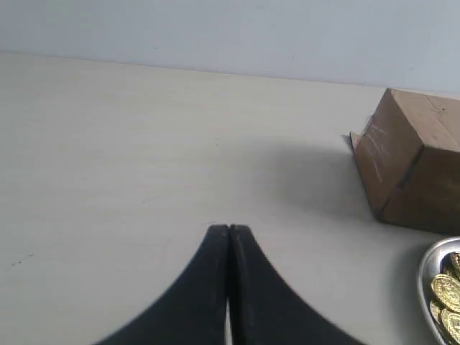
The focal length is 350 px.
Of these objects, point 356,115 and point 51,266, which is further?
point 356,115

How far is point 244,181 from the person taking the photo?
428 mm

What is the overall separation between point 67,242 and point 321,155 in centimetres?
33.5

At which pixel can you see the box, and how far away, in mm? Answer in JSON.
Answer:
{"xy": [409, 168], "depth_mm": 357}

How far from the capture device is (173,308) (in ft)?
0.23

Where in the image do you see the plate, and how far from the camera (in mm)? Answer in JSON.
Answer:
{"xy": [426, 269], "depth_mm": 339}

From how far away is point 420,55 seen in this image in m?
0.71

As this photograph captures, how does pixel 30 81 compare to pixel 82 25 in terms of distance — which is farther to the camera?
pixel 82 25

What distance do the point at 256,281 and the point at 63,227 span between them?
30.3 cm

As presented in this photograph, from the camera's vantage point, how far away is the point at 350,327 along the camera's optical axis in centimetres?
29.3

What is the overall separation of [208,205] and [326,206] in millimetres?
137

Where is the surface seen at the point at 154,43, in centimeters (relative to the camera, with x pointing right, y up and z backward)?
(-13.5, 20.5, -64.4)

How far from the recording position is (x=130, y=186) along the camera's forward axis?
0.39m

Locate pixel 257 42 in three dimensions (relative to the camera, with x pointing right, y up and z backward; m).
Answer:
(0.053, 0.212, -0.663)

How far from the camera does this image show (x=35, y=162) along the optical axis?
40.5cm

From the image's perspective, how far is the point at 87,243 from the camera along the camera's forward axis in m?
0.32

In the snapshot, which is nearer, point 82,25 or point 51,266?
point 51,266

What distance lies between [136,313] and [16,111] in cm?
34.7

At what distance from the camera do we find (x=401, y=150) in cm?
37.7
